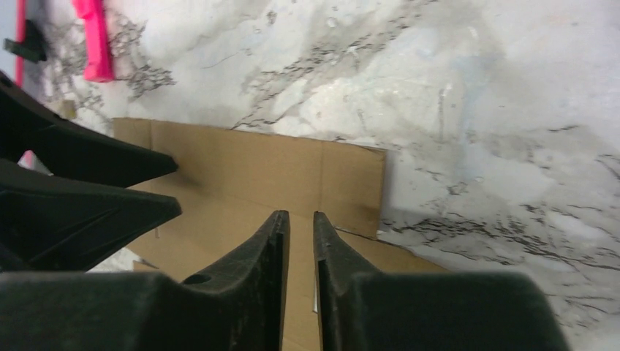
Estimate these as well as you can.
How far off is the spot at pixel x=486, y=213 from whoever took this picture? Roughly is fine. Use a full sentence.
From where the picture was taken, the spot at pixel x=486, y=213 is about 137 mm away.
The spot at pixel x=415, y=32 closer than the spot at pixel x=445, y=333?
No.
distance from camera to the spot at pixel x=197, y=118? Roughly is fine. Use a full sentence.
Judging by eye, the spot at pixel x=197, y=118 is 234 mm from the camera.
